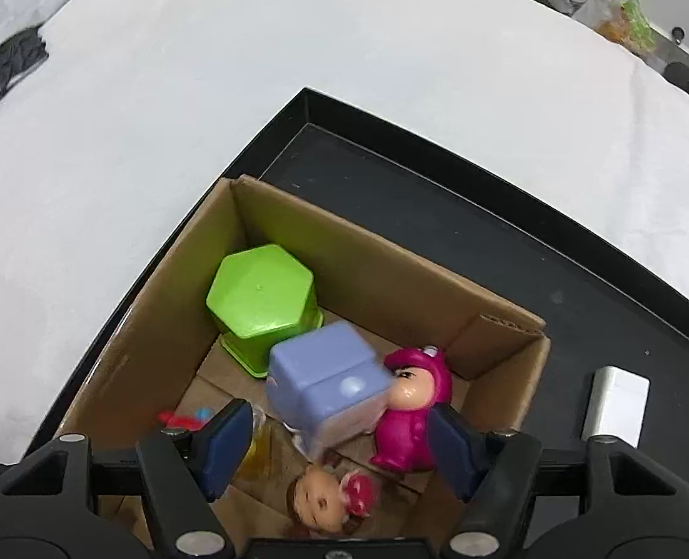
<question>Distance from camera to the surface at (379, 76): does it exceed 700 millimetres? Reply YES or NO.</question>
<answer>NO</answer>
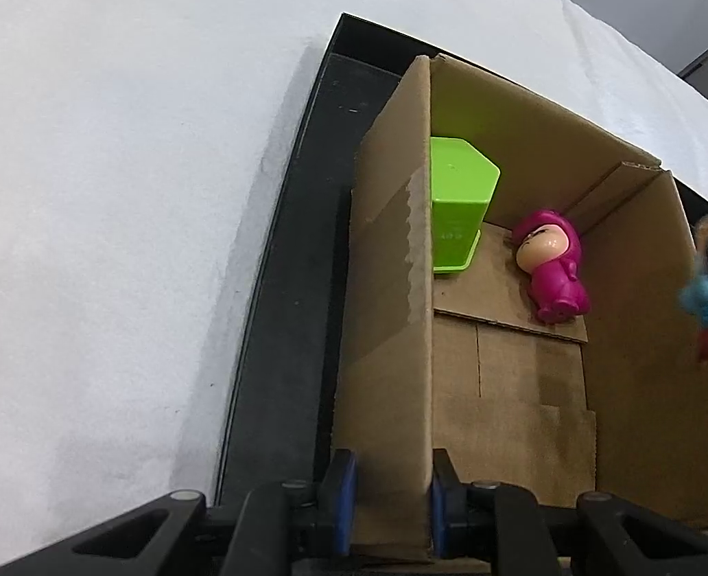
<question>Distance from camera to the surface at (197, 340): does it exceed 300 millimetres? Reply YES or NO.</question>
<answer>NO</answer>
